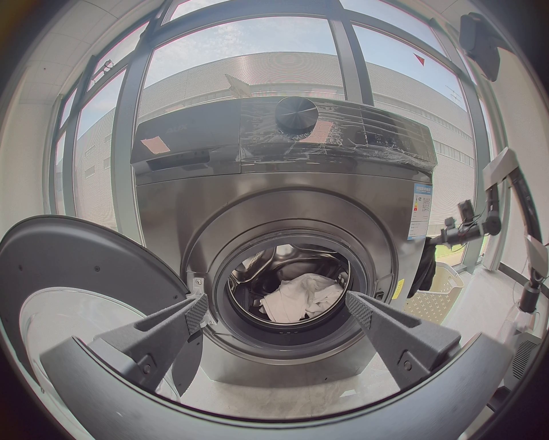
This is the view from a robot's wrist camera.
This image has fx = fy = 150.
what's the real distance the surface at x=176, y=212 to the surface at x=157, y=216
~4.5 centimeters
what's the real distance the surface at x=227, y=348 to the surface at x=203, y=241
~29.9 centimeters
what's the real distance the surface at x=391, y=210 to the surface at x=356, y=249
~9.3 centimeters
Which one is more distant from the lens: the surface at x=391, y=210 or the surface at x=379, y=128?
the surface at x=391, y=210
In this photo, does the surface at x=203, y=241 lie less than 10 centimeters from the point the shot was taken from? Yes or no?
no
